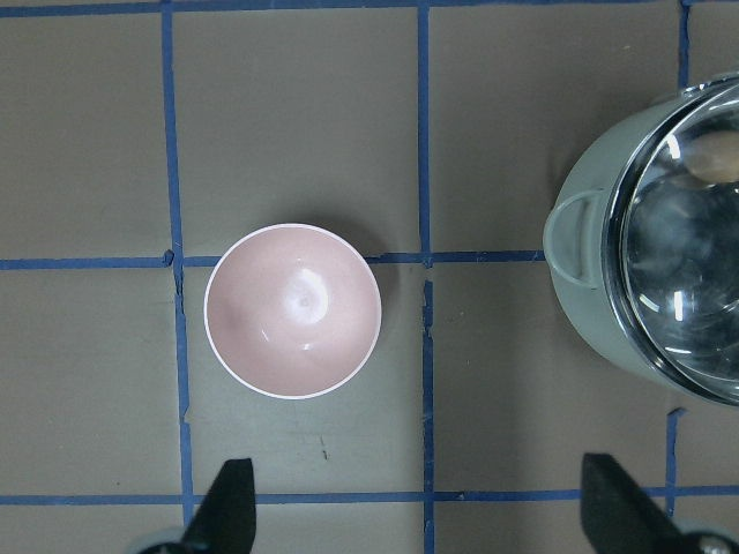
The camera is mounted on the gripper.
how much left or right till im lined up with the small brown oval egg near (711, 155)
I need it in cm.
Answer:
right by 26.4cm
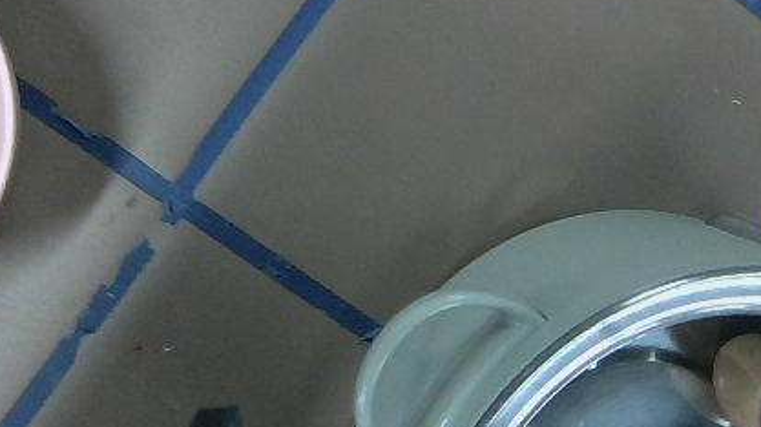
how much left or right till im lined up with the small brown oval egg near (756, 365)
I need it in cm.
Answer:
right by 13.0cm
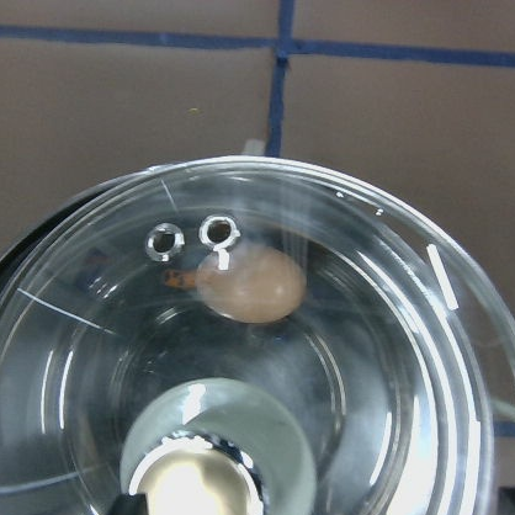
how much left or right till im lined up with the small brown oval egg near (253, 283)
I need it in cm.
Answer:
left by 2.4cm
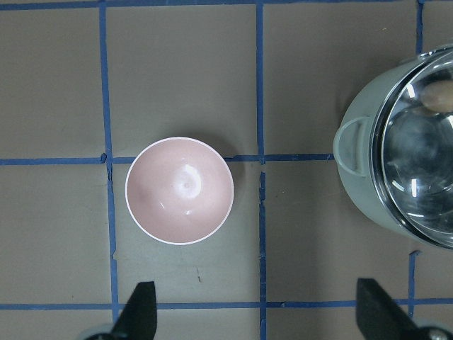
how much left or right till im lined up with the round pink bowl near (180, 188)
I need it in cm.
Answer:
left by 8.8cm
